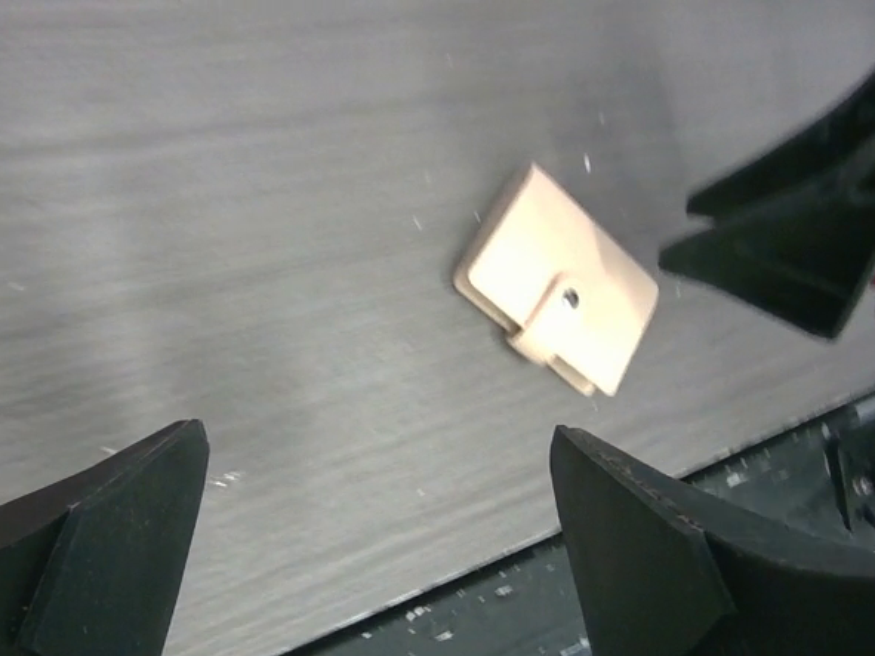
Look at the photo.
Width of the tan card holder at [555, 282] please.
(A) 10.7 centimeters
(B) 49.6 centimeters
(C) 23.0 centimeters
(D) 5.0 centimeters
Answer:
(A)
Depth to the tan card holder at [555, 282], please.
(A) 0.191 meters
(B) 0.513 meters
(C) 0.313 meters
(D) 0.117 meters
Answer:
(C)
